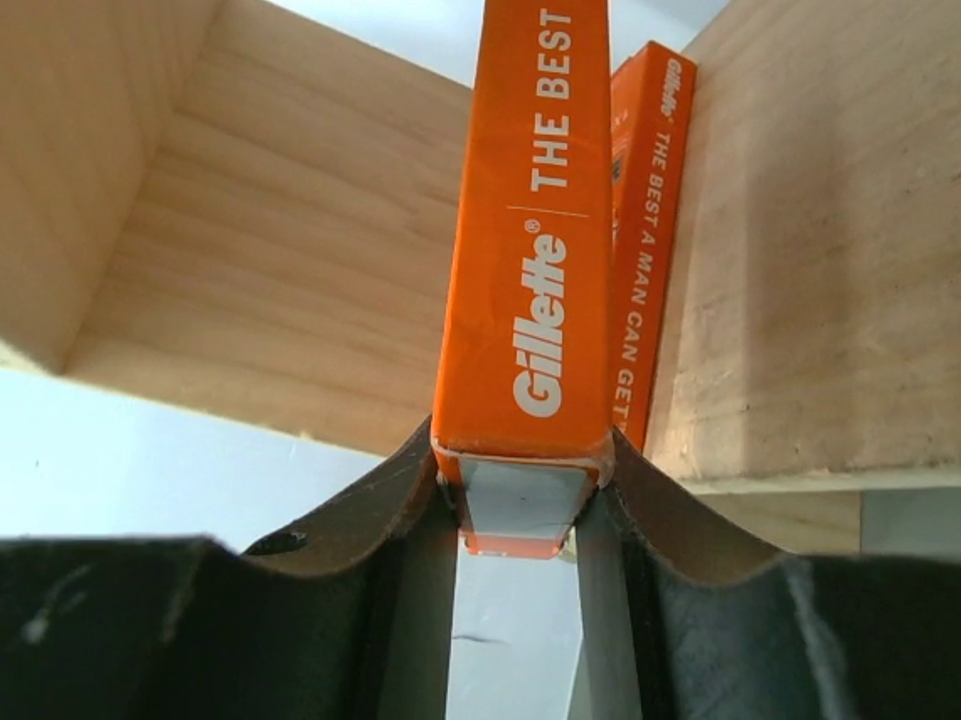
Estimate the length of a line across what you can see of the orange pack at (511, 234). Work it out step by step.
Real span ≈ 2.3 cm
Edge pixels: (456, 234), (610, 234)
Apparent span = 610 - 456 = 154 px
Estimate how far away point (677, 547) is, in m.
0.071
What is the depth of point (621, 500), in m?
0.089
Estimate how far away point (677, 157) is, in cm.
26.3
